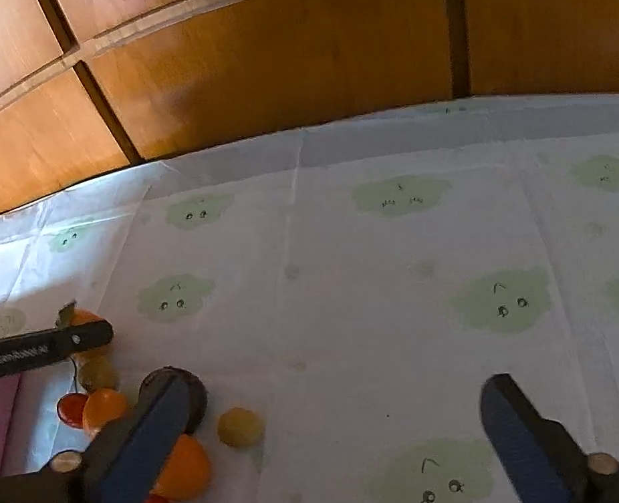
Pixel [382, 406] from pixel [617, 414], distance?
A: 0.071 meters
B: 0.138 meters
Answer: B
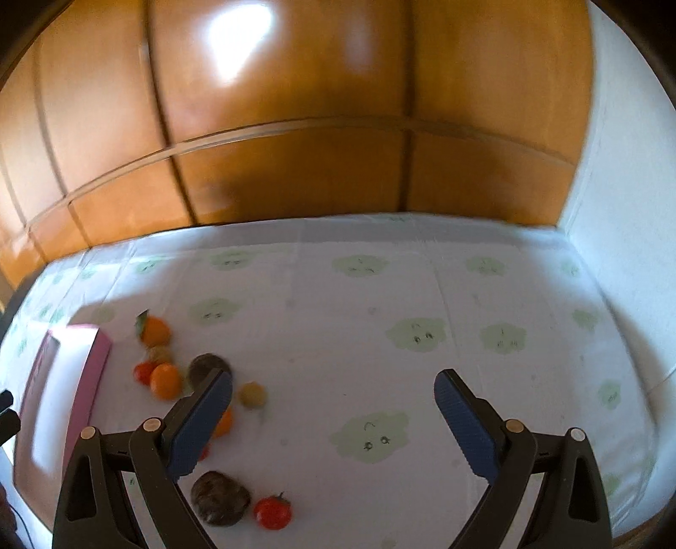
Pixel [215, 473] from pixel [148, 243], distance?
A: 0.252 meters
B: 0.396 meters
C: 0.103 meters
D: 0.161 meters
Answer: B
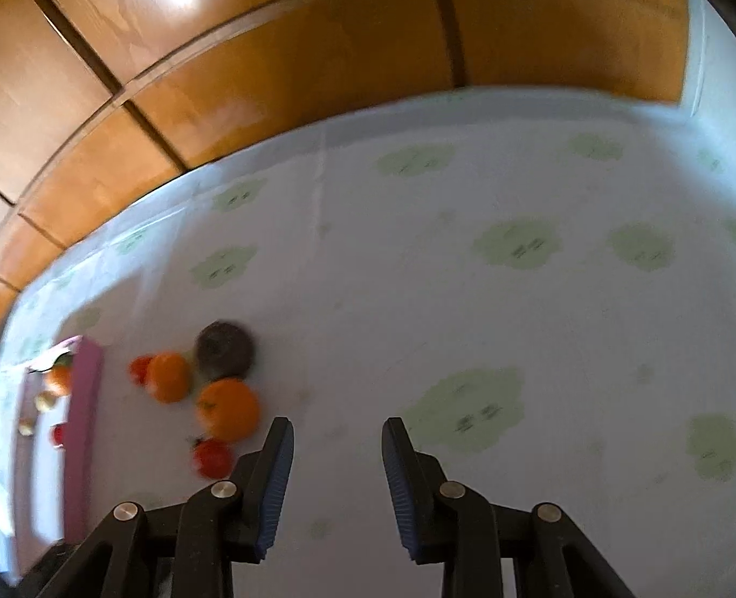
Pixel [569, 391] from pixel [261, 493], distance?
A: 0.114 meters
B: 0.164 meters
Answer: B
